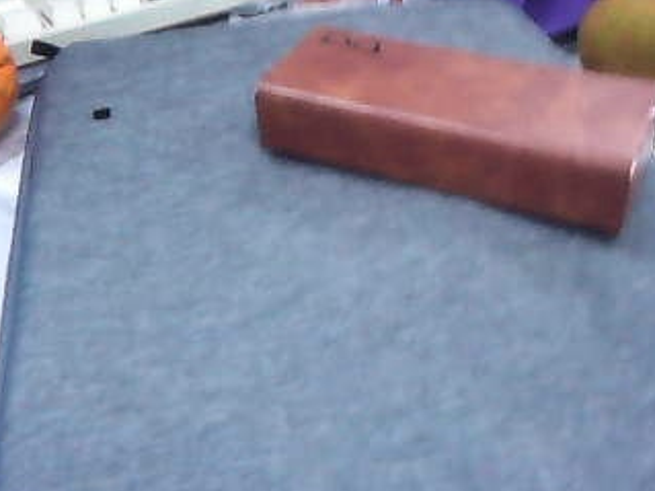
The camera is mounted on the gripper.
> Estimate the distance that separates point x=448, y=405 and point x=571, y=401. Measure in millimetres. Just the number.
39
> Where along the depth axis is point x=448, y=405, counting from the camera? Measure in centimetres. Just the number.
29.5
